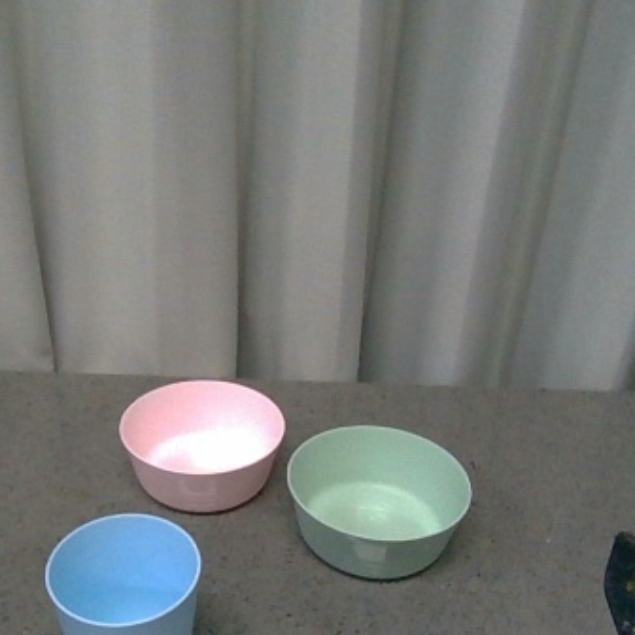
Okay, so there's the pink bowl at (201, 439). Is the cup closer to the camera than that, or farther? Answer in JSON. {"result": "closer"}
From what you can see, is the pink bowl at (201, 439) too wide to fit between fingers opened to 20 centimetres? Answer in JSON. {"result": false}
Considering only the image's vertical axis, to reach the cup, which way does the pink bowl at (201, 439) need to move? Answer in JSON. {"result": "down"}
